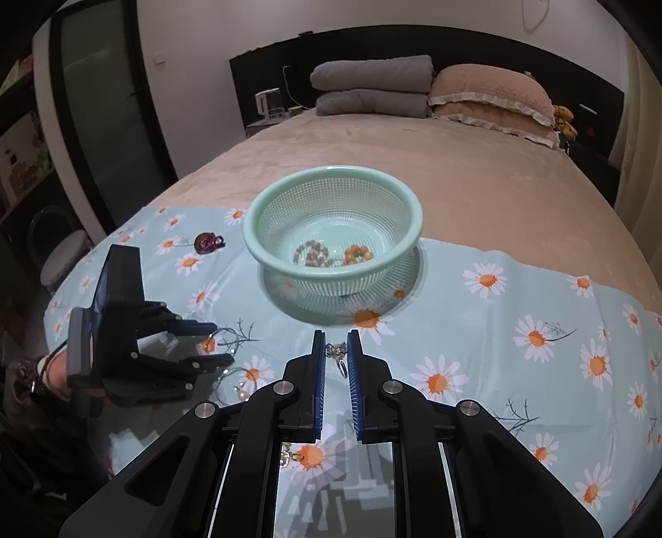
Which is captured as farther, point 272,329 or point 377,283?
point 377,283

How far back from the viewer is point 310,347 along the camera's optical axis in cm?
25.0

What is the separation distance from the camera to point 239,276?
0.325 m

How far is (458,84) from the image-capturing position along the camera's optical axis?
83.7 cm

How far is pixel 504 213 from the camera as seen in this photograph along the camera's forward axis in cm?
37.1

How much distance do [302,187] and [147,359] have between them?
29.4 cm

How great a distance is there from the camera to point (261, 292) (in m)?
0.304

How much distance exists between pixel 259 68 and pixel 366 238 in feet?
6.688

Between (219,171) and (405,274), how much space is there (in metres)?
0.682

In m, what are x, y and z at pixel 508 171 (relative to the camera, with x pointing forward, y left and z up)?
(0.506, -0.470, 0.274)

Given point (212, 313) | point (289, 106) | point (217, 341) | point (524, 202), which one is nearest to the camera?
point (217, 341)

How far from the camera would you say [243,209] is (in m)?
0.456

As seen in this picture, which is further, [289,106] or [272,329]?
[289,106]

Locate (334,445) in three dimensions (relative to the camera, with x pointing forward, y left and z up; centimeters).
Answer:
(18.1, -0.4, -14.4)

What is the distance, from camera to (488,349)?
0.696 feet

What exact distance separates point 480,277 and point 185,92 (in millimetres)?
2142

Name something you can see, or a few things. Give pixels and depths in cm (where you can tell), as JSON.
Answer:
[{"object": "small sparkly earring", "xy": [337, 352], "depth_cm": 24.3}, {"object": "green mesh basket", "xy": [333, 231]}, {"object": "brownish bead string", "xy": [312, 254]}]

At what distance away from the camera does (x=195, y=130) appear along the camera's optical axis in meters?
1.545
